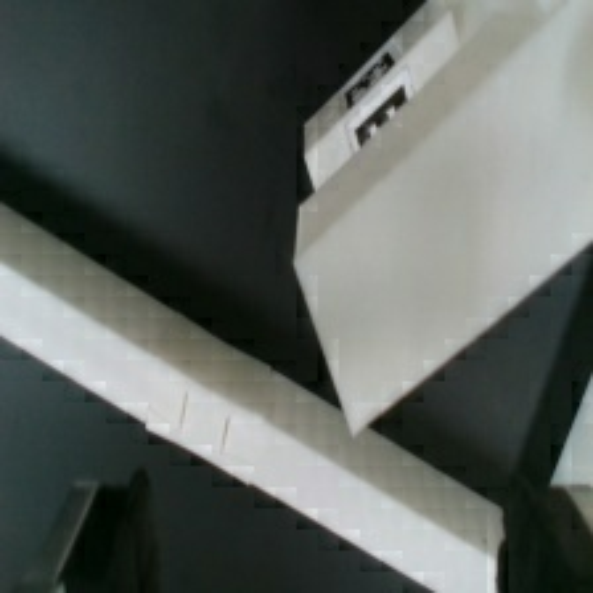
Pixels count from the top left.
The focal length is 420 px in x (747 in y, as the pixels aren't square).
1. camera to point (435, 329) distance pls
1) 17.5 in
2) 1.9 in
3) 8.3 in
4) 3.9 in
4
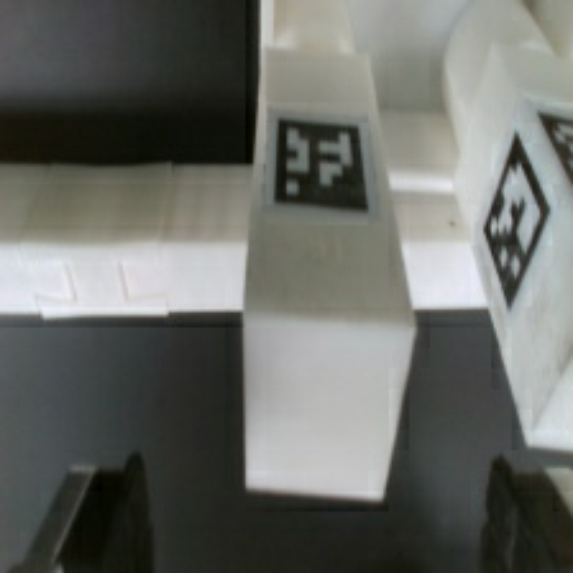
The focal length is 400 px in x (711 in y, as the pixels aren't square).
2. camera to point (356, 42) distance pls
1) 6.1 in
2) 31.0 in
3) 18.1 in
4) 10.5 in
1
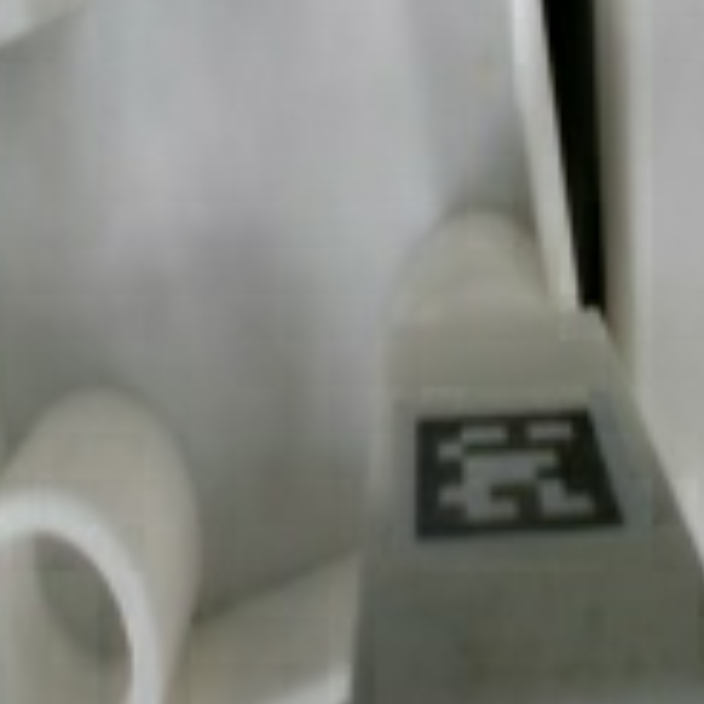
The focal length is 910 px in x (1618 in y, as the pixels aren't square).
3. camera to point (54, 360) distance pls
1) 3.2 in
2) 6.5 in
2
